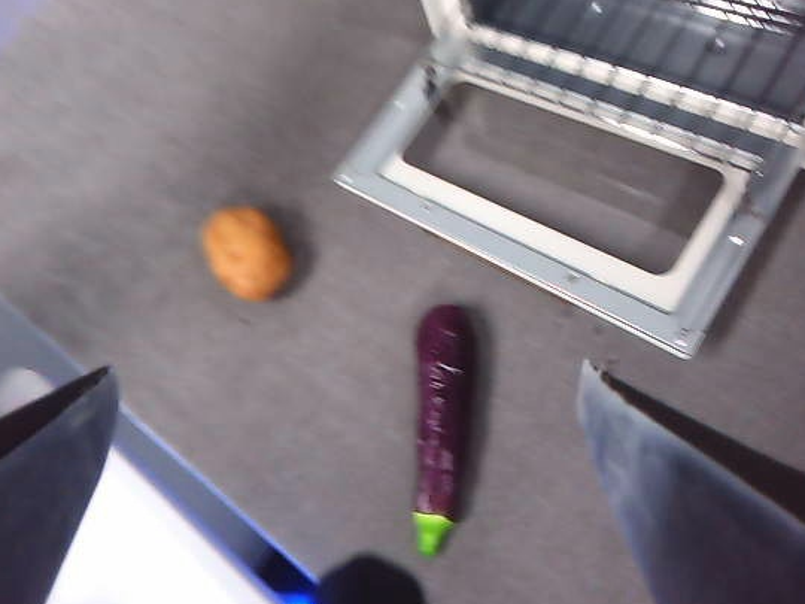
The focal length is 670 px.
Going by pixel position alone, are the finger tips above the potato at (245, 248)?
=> No.
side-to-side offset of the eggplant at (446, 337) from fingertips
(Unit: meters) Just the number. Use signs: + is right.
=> +0.063
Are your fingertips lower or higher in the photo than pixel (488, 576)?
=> Higher.
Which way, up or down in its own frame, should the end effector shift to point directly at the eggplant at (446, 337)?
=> down
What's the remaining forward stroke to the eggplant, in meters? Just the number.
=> 0.317
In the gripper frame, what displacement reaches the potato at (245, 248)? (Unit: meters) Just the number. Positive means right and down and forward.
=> [-0.090, +0.117, +0.396]
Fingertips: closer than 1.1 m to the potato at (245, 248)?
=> Yes.
